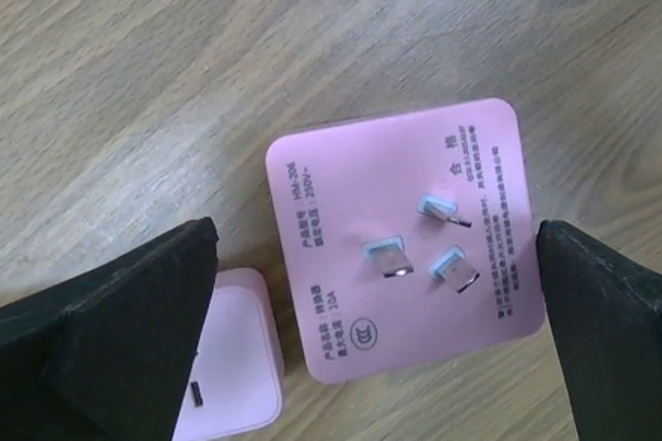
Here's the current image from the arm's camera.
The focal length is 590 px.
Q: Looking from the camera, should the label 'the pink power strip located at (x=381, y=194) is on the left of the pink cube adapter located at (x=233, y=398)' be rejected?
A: Yes
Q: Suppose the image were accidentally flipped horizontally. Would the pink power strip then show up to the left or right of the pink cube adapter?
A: Left
